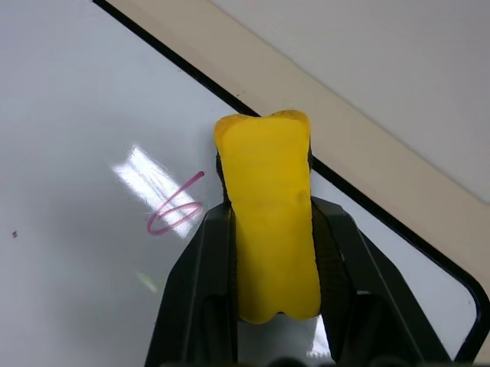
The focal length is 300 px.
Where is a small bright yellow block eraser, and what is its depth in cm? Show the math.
Pixel: (262, 151)
Endpoints: (261, 117), (276, 313)
Size in the image = sqrt((276 - 261)^2 + (313 - 117)^2) = 197 px
Actual size: about 5.9 cm
Depth = focal length * actual size / size in the image = 300 * 5.9 / 197 = 9.0 cm
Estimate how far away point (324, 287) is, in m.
0.08
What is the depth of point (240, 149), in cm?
9.2
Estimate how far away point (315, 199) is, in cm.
9.7
